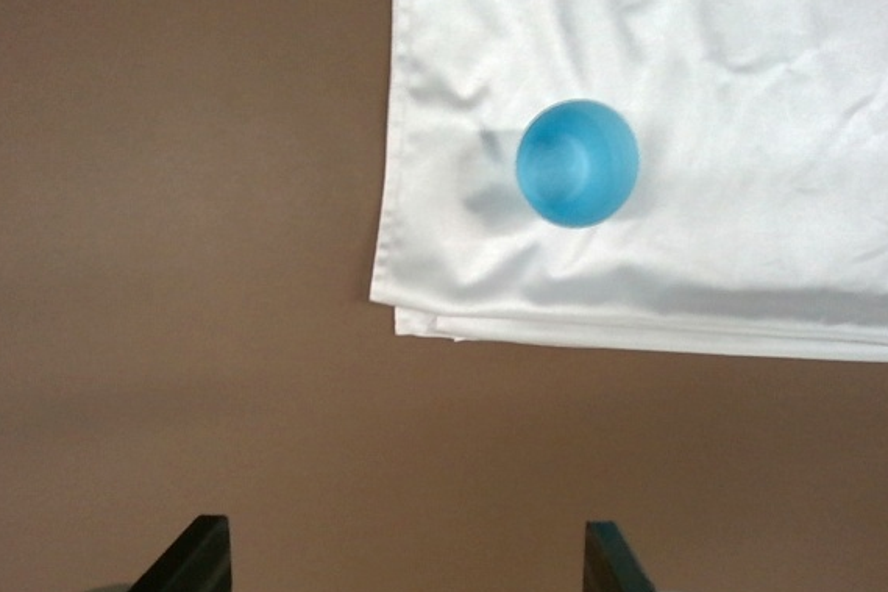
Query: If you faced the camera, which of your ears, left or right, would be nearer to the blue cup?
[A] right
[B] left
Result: [B]
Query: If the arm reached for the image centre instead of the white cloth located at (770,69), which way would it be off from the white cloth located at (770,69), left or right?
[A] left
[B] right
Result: [A]
